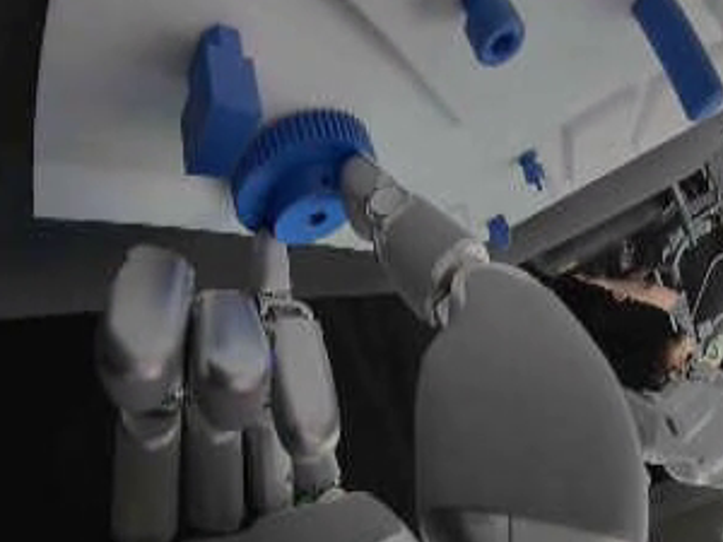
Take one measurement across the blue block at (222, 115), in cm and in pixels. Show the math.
Actual size ~ 3.0 cm
Opposite edges: (213, 176), (235, 33)
Size in pixels = sqrt((235 - 213)**2 + (176 - 33)**2) = 145 px
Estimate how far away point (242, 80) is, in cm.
6.4
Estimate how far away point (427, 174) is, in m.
0.175
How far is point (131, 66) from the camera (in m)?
0.065
